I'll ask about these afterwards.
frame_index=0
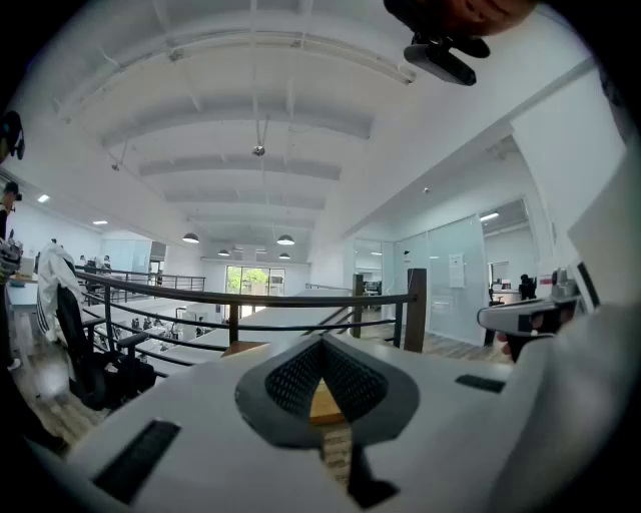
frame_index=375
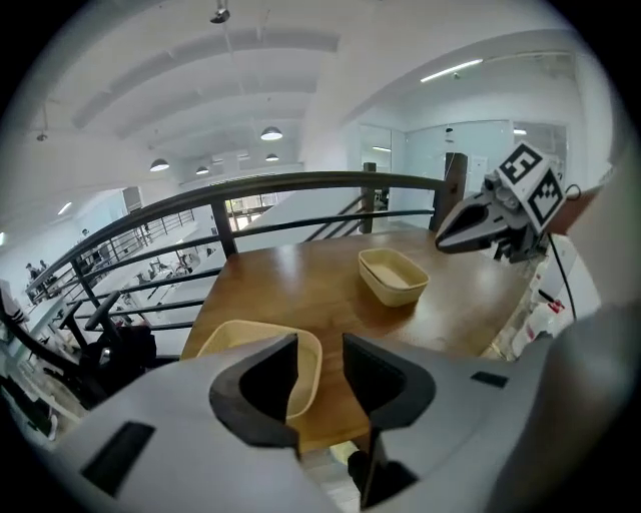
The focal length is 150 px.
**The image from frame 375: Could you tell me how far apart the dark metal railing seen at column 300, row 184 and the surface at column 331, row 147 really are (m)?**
~3.88m

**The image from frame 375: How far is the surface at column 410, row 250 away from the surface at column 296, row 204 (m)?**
~2.00m

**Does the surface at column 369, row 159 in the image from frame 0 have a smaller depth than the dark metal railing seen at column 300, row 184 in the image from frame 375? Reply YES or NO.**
NO

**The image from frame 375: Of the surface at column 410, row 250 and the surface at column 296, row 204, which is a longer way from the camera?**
The surface at column 296, row 204

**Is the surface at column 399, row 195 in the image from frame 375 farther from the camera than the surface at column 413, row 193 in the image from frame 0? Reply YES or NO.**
YES

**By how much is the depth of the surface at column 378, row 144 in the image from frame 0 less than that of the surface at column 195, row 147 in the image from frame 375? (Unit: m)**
1.87m

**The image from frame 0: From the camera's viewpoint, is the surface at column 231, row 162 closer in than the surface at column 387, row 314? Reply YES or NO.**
YES

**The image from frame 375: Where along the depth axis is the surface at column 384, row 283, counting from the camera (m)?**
~0.28m

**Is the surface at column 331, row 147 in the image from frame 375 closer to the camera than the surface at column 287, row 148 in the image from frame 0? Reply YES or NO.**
NO

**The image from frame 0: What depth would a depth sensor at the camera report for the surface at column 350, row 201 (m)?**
~3.23m

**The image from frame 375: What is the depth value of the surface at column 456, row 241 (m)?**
~0.17m

